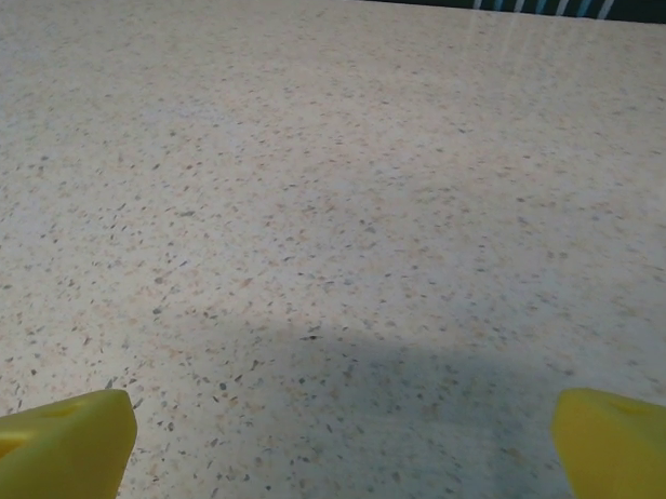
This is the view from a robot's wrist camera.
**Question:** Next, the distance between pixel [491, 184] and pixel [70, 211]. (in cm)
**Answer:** Approx. 24.2 cm

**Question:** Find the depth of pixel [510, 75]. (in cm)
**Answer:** Approx. 32.1 cm

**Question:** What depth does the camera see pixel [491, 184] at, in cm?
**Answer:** Approx. 25.0 cm

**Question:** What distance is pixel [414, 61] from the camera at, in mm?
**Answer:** Approx. 332 mm

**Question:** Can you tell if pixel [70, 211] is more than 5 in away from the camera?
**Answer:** Yep

